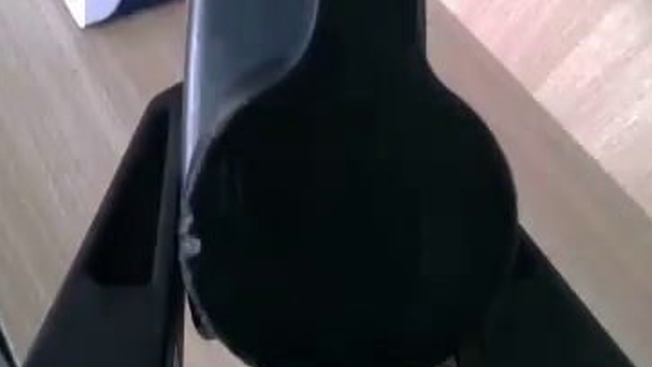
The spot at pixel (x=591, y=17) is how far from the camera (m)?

I'd estimate 0.472m.

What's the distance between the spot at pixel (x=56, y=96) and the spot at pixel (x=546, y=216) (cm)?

About 40.8cm apart.

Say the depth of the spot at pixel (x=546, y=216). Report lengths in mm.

That's 518mm.

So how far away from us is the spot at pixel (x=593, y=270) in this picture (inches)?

Depth: 19.9in.

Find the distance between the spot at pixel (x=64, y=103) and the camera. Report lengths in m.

It's roughly 0.439m from the lens.

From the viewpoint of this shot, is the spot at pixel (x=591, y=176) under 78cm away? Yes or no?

yes

